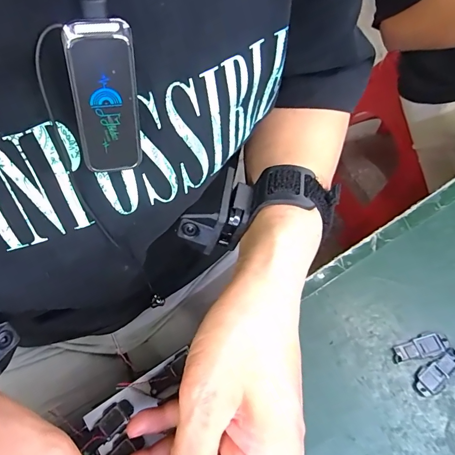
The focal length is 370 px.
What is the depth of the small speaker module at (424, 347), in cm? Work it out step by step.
Edge pixels: (392, 350), (448, 340)
Actual size ≈ 4.1 cm
Size in the image = √((448 - 392)² + (350 - 340)²) = 57 px
Depth = focal length × actual size / size in the image = 370 × 4.1 / 57 = 26.6 cm
